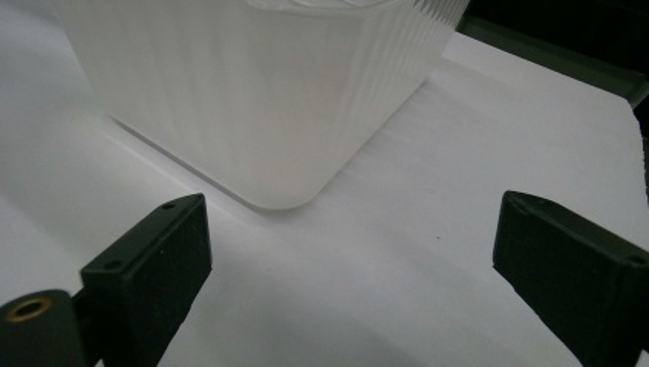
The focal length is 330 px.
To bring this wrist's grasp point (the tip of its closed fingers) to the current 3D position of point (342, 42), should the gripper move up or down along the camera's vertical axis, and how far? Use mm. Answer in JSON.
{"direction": "up", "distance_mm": 45}

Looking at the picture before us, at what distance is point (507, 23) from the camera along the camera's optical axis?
5.018ft

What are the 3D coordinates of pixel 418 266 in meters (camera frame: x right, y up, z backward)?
(0.042, -0.037, -0.147)

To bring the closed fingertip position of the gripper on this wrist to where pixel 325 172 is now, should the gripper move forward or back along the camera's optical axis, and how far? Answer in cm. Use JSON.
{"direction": "forward", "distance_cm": 3.3}

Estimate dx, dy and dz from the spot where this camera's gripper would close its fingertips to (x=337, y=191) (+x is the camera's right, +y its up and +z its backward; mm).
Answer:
(-2, 2, -57)

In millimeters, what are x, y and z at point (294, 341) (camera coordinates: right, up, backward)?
(-10, -55, -115)

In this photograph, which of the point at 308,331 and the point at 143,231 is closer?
the point at 143,231

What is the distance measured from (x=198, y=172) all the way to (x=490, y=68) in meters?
0.305

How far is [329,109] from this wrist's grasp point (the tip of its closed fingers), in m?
0.032

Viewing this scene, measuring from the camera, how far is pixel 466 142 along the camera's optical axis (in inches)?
8.87

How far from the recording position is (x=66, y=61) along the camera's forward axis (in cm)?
20.4

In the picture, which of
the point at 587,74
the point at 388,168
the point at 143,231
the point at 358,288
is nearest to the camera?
the point at 143,231

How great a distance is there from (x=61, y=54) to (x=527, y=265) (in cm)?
26.9

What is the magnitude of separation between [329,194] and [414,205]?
4.5 cm

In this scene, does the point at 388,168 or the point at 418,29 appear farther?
the point at 388,168

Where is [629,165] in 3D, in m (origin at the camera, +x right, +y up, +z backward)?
(0.228, 0.013, -0.247)

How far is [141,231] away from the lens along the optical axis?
0.069 meters

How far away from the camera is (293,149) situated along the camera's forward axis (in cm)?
11.7

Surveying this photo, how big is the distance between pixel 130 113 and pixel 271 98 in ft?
0.303

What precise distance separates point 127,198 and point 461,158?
0.187m

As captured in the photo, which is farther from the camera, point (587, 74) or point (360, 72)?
point (587, 74)

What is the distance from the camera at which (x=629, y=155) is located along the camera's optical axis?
259 mm

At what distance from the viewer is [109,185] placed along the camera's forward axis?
14.6 cm

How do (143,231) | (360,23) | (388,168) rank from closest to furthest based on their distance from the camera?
1. (143,231)
2. (360,23)
3. (388,168)

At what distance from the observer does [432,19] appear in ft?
0.548

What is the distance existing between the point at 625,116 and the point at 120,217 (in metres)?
0.414

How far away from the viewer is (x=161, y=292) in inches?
2.56
